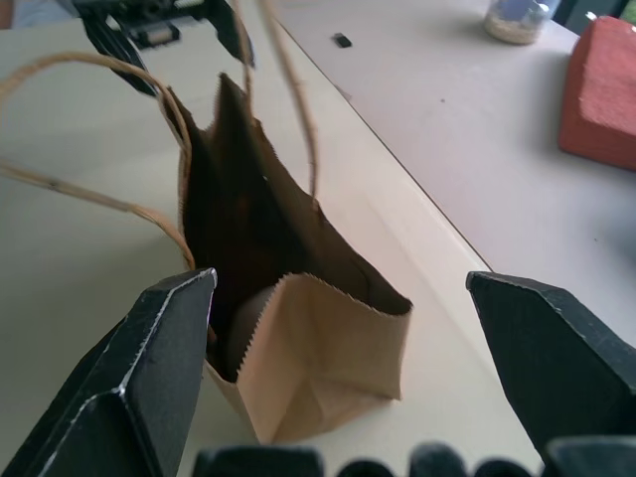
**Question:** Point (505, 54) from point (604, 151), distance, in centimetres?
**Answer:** 22.6 centimetres.

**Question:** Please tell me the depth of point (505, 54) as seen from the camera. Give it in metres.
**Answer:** 0.541 metres.

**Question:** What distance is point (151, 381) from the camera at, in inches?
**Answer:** 2.5 inches.

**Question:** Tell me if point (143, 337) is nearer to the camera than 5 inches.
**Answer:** Yes.

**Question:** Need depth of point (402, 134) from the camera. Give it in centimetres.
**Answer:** 42.9 centimetres.

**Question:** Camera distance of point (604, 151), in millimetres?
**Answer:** 394 millimetres.

